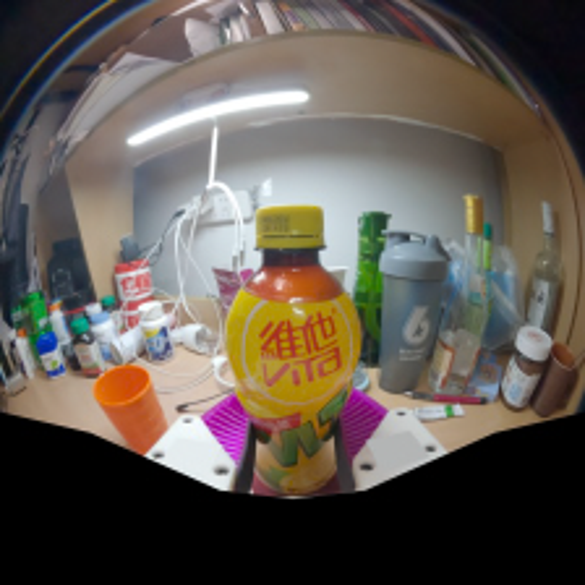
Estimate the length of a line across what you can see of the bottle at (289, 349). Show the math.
Real size ≈ 4.7 cm
Edges: (228, 349), (359, 349)
Apparent size = 359 - 228 = 131 px
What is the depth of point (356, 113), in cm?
31.2
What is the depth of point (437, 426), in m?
0.20
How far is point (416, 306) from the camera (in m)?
0.24
